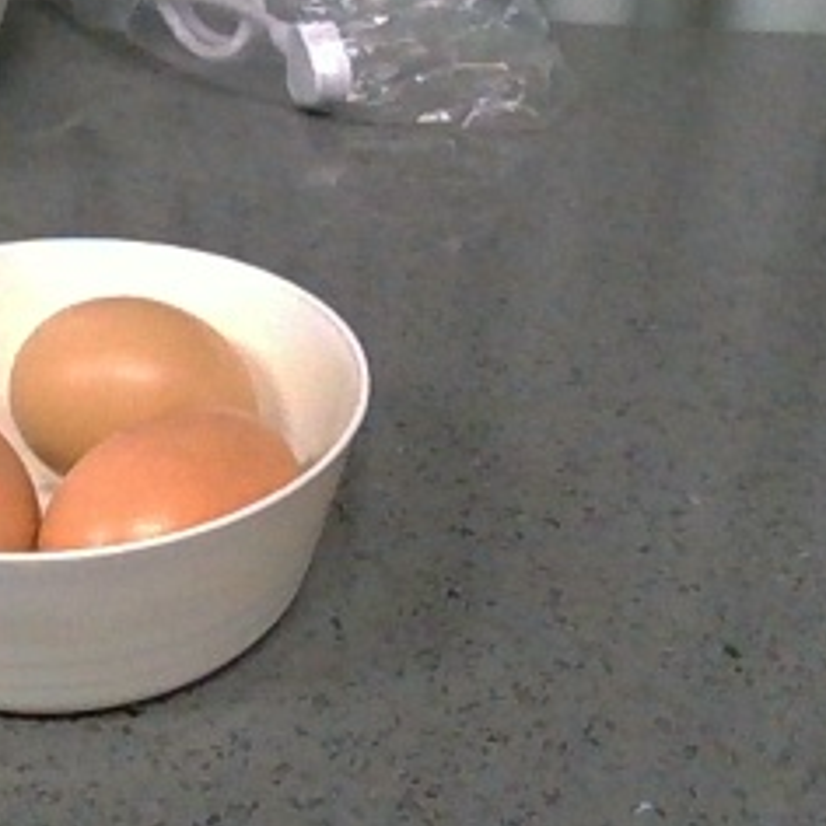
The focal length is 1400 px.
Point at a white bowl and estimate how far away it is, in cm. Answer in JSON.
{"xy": [92, 628], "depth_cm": 23.0}
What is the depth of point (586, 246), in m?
0.439
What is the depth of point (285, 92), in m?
0.548
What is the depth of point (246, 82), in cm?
56.1
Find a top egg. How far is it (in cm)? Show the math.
Pixel: (113, 365)
Edge pixels: (12, 404), (227, 341)
Size in the image = sqrt((227 - 12)**2 + (404 - 341)**2) = 224 px
True size ~ 4.7 cm
Distance = focal length * true size / size in the image = 1400 * 4.7 / 224 = 29.4 cm
